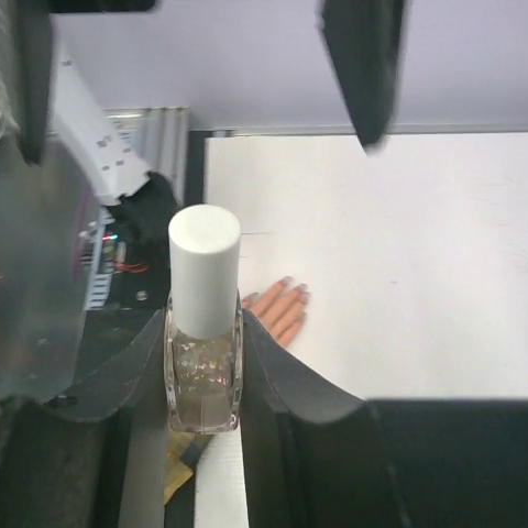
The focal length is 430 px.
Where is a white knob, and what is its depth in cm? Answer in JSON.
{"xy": [204, 231], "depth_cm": 9.5}
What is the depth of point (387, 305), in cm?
58.7
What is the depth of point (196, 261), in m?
0.093
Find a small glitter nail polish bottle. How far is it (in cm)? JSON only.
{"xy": [204, 312], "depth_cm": 10.3}
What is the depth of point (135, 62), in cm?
72.8
